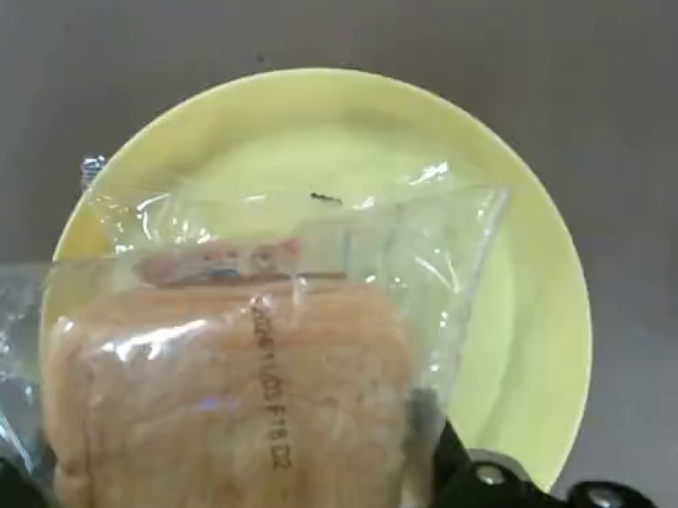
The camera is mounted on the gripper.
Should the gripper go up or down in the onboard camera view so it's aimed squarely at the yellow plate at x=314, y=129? Should be up.
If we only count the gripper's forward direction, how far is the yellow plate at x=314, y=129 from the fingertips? Around 42 mm to go.
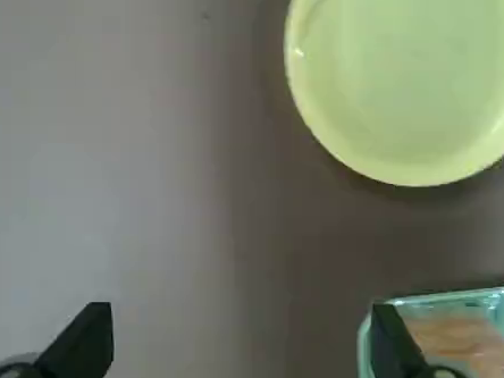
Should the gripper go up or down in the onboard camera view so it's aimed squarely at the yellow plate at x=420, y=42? Should be up.
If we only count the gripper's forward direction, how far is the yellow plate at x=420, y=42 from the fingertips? Around 169 mm to go.
